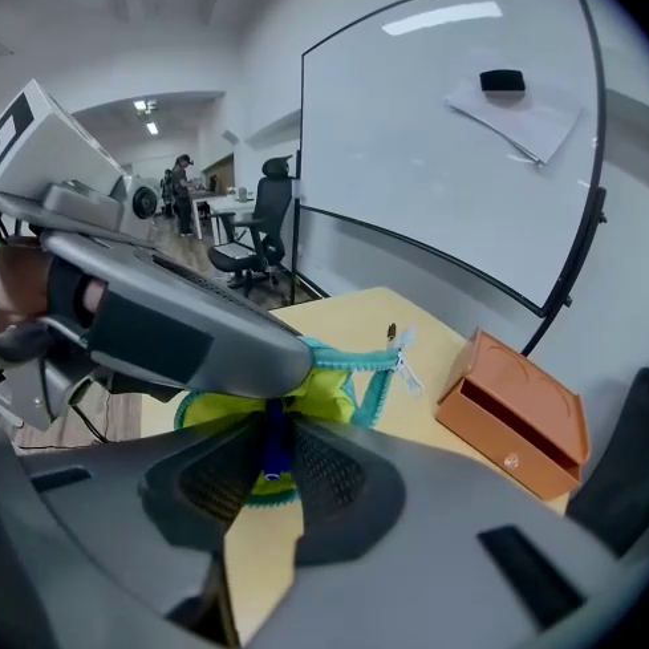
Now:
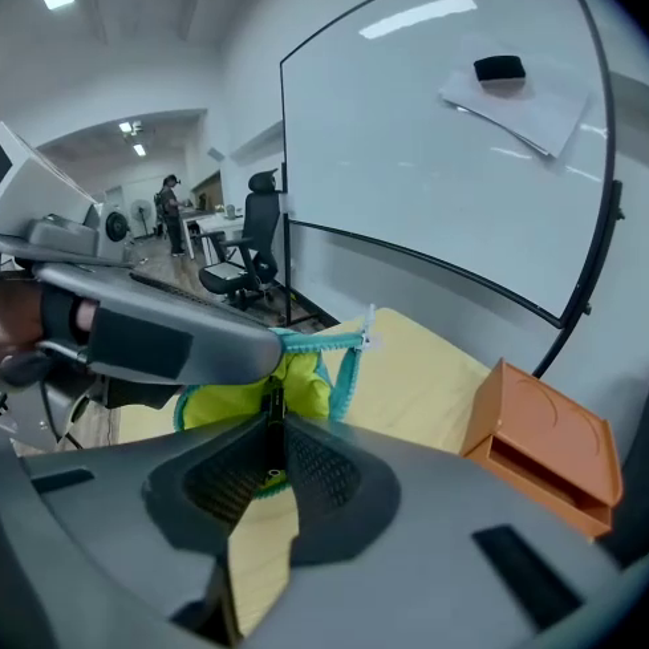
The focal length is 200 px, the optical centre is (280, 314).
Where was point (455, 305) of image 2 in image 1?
[450, 296]
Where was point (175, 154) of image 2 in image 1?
[188, 135]
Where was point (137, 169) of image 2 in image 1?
[148, 147]
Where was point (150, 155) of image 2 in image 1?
[162, 134]
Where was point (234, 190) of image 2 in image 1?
[246, 173]
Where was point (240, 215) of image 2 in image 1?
[252, 198]
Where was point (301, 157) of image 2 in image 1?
[316, 146]
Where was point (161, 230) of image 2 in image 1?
[170, 209]
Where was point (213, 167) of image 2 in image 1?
[226, 150]
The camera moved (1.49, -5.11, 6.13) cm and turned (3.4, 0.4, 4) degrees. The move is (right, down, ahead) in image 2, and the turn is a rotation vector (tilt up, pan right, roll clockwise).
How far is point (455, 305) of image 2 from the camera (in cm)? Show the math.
Same point in image 1: (450, 296)
Lens distortion: too large to triangulate
Depth ≈ 65.8 cm
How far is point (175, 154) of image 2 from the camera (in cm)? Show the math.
Same point in image 1: (188, 135)
Lens distortion: too large to triangulate
Depth ≈ 363.5 cm
